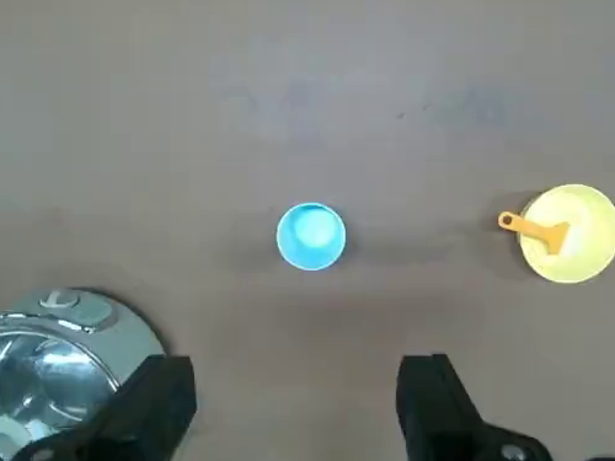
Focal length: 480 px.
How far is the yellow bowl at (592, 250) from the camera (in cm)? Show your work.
Actual size ≈ 11.9 cm
Opposite edges: (570, 185), (570, 283)
Size in pixels = 283 − 185 = 98 px
Distance = focal length × actual size / size in pixels = 480 × 11.9 / 98 = 58.3 cm
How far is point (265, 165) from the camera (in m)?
0.600
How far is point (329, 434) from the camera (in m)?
0.650
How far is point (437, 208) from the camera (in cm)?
60.3
